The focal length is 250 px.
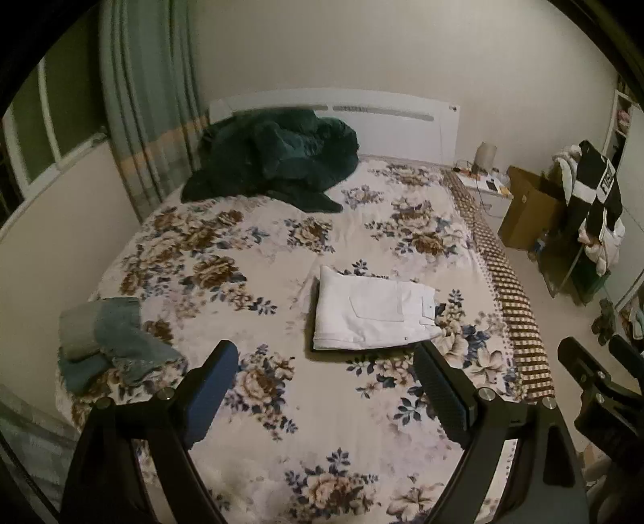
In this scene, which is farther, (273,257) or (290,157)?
(290,157)

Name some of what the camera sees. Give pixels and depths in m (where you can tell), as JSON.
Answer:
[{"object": "white headboard", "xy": [362, 117], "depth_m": 1.376}, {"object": "dark green blanket", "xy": [278, 161], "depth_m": 0.988}, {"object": "folded teal garment", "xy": [109, 339]}, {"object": "floral bedspread", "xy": [250, 258], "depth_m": 0.802}]

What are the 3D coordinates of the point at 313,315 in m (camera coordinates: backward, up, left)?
(-0.657, -0.113, 0.029)

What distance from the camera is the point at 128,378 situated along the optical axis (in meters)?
0.459

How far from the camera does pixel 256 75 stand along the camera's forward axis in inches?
48.44

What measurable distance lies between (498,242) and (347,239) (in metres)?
0.681

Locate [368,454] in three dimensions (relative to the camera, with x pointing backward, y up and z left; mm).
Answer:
(-420, -390, -95)

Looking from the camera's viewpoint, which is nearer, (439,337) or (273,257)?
(439,337)

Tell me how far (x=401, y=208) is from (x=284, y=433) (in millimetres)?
965

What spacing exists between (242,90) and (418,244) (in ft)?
5.133

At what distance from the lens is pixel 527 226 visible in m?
1.403

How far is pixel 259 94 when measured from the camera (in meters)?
1.322

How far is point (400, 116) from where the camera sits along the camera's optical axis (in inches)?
52.73

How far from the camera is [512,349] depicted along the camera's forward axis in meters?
0.547

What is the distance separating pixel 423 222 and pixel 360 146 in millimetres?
868

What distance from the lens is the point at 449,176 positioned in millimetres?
1341

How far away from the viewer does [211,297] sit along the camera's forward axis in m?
0.692

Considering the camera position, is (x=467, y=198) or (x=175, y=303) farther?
(x=467, y=198)
